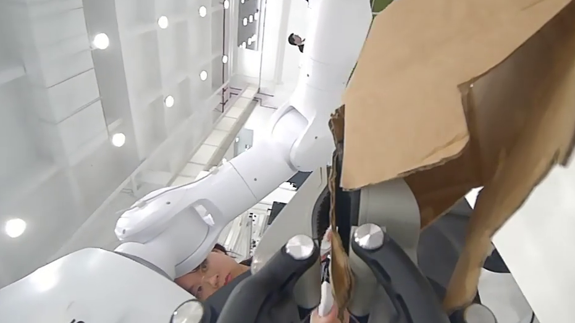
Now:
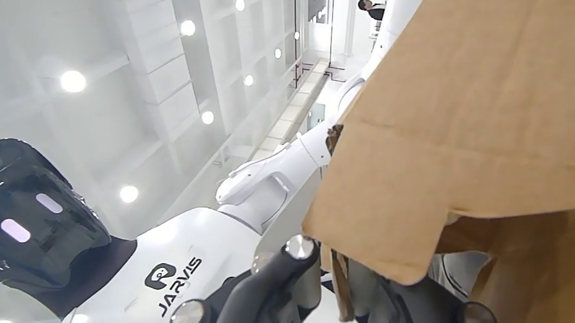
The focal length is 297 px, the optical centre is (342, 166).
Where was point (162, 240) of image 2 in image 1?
[33, 294]
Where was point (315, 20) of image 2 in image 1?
[244, 45]
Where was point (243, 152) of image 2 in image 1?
[160, 178]
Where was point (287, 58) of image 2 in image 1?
[213, 82]
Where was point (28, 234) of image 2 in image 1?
out of view
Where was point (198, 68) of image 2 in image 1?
[109, 86]
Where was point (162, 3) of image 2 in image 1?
[71, 12]
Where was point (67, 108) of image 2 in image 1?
out of view
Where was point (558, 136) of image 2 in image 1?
moved
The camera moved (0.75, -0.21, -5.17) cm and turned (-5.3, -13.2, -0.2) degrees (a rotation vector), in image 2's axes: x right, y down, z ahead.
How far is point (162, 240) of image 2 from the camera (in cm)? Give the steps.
Same point in image 1: (33, 294)
Lens distortion: too large to triangulate
Depth by eye ≈ 40.4 cm
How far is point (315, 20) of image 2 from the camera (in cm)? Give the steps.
Same point in image 1: (244, 45)
Lens distortion: small
With the camera's turn undone = (244, 45) rotated by (5.3, 13.2, 0.2) degrees = (314, 18)
Parallax in y = 18 - 20 = -2 px, too small to triangulate
Depth by eye ≈ 683.7 cm
